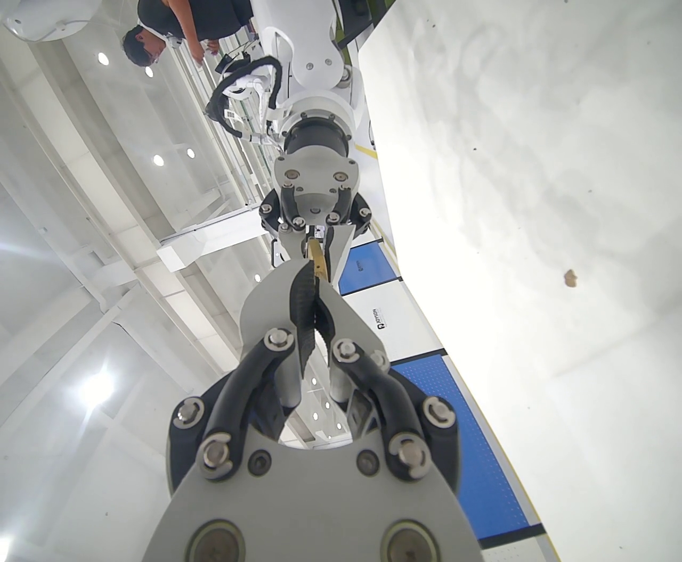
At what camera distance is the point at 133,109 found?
3.713 meters

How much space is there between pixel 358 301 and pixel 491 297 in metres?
3.483

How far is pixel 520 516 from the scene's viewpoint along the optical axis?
57.31 inches

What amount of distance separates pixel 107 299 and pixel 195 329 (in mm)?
1258

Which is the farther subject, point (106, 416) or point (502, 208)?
point (106, 416)

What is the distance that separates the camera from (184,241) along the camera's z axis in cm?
365.9

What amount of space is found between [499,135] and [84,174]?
4.368 metres

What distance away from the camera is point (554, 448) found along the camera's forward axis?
243 millimetres

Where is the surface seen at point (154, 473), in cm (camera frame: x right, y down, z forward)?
(-215.0, 241.6, 306.0)

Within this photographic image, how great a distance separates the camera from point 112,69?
3390 millimetres

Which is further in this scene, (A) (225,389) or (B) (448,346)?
(B) (448,346)

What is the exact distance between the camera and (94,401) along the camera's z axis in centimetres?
266.9

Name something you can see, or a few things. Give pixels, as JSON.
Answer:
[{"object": "key", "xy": [317, 259]}]

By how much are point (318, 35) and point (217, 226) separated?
13.054 feet

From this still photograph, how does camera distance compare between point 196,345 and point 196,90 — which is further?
point 196,90

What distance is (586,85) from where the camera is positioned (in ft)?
0.395

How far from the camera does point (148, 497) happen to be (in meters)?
2.923

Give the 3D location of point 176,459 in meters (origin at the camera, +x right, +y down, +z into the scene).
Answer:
(-0.037, 0.044, 0.061)
